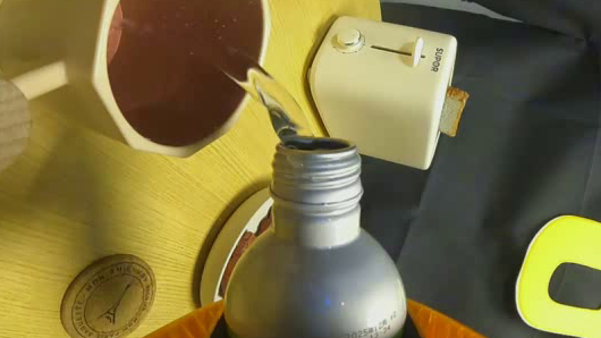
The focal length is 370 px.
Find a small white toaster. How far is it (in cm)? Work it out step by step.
Position in the image: (383, 90)
Edges: (307, 74), (445, 104)
Span in the image = sqrt((445 - 307)^2 + (104 - 74)^2) = 141 px
True span: about 16.1 cm
Depth = focal length * true span / span in the image = 370 * 16.1 / 141 = 42.2 cm
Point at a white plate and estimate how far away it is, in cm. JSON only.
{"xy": [228, 241], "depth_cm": 33.0}
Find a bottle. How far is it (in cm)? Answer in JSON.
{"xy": [314, 305], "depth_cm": 9.8}
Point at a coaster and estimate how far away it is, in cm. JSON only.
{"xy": [108, 300], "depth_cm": 22.6}
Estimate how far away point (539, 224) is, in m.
0.667
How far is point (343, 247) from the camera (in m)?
0.108
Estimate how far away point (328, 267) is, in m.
0.103
